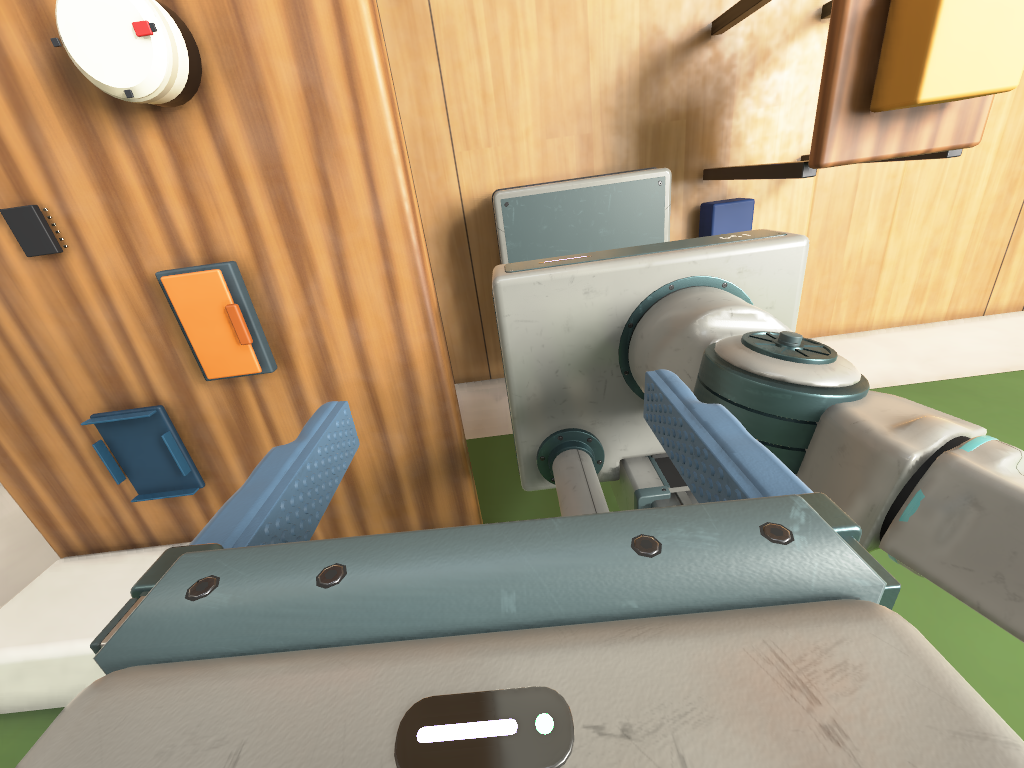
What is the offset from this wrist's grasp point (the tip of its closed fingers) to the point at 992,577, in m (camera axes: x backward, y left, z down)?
(-0.047, -0.242, 0.086)

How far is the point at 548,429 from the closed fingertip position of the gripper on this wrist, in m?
0.391

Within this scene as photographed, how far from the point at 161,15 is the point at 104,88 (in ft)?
0.278

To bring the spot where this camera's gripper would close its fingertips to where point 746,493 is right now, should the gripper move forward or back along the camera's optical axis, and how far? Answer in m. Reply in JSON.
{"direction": "back", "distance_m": 0.068}

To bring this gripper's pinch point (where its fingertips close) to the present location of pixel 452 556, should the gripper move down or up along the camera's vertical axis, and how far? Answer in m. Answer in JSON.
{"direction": "down", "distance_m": 0.019}

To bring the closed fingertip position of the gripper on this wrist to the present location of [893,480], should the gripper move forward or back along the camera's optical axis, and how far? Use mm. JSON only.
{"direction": "forward", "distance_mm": 81}

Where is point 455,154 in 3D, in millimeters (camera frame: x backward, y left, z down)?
(-1202, 159, -646)

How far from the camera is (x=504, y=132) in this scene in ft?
3.881

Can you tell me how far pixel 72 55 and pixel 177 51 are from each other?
0.083m

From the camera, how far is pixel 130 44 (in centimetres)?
37.4

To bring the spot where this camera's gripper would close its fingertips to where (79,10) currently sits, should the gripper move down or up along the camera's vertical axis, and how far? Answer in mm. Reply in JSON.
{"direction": "up", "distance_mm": 327}

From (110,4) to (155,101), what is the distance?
0.233ft

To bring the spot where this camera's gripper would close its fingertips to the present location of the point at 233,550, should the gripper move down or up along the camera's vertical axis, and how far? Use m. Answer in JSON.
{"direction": "down", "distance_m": 0.020}

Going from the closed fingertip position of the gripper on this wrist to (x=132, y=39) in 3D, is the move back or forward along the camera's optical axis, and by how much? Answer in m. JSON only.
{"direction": "forward", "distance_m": 0.209}

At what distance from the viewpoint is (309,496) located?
0.124 metres

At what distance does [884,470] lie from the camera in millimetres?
249

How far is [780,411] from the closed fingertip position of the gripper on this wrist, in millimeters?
239

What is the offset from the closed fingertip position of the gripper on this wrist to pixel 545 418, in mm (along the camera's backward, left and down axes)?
(-378, -47, 34)

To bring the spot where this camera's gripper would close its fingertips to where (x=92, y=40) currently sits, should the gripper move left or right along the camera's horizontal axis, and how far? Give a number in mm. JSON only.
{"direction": "left", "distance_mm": 361}

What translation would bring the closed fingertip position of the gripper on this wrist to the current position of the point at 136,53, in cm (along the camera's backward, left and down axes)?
(-21.3, 32.6, -30.1)
